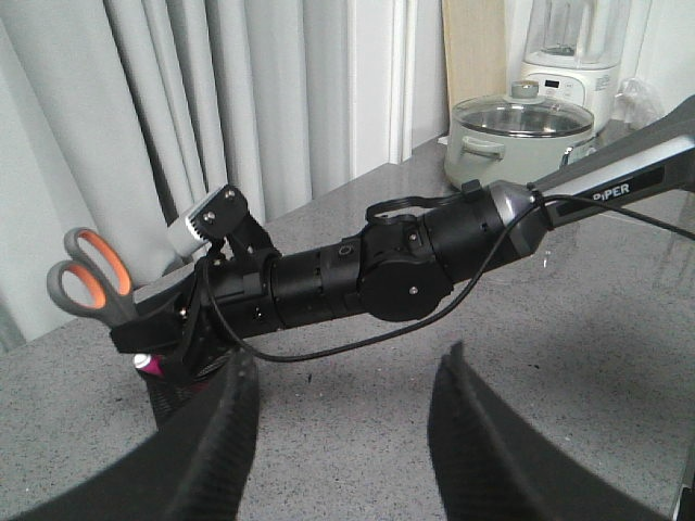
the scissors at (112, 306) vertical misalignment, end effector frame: 119 millimetres down
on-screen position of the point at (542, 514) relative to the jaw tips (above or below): below
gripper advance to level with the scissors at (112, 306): 270 millimetres
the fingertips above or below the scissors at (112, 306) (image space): below
